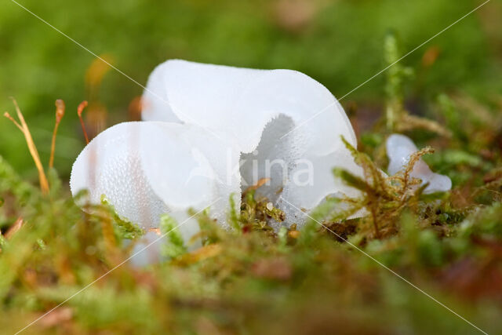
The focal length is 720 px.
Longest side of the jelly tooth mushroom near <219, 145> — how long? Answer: About 0.047m
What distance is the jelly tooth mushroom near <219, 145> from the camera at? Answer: About 0.118m
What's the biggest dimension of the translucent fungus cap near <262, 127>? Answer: About 0.039m
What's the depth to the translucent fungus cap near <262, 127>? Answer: About 0.119m
